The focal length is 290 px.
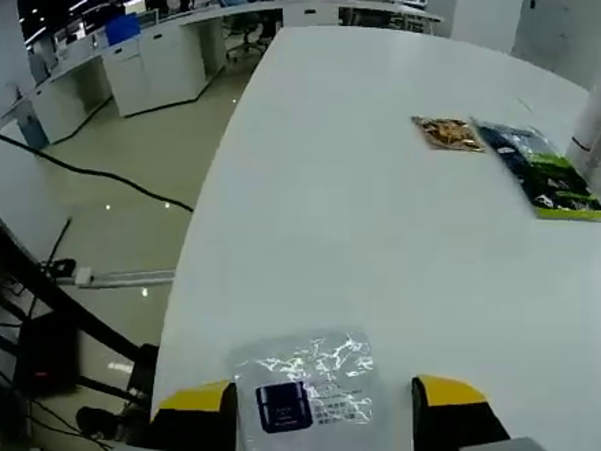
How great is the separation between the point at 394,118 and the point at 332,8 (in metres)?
1.95

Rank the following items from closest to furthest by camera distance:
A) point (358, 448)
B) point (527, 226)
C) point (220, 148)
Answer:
point (358, 448) → point (527, 226) → point (220, 148)

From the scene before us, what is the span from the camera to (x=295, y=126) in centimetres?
26.7

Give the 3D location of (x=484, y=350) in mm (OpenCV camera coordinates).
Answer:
(93, 62, 115)

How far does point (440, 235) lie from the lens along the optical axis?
6.60 inches

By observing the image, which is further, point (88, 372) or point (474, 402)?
point (88, 372)

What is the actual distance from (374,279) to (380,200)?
0.210 feet

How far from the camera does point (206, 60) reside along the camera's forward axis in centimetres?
227.7

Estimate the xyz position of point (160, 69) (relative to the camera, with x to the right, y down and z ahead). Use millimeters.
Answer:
(-1130, -1270, 1872)

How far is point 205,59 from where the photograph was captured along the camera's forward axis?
7.351 feet

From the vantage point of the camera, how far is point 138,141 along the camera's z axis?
1806 mm

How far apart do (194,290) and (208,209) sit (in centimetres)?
6.4

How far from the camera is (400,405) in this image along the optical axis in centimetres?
10.4

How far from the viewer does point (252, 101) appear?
32.1 centimetres

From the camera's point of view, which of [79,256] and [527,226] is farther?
[79,256]

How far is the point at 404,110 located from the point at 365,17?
9.932ft

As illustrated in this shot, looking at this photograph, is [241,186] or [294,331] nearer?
[294,331]

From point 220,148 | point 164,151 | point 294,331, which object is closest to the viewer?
point 294,331

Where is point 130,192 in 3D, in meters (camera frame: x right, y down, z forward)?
(-0.953, -0.205, 1.411)

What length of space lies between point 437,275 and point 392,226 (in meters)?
0.04

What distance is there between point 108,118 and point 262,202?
3034mm

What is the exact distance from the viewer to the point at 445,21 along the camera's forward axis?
1847 millimetres

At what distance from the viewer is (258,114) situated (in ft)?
0.96
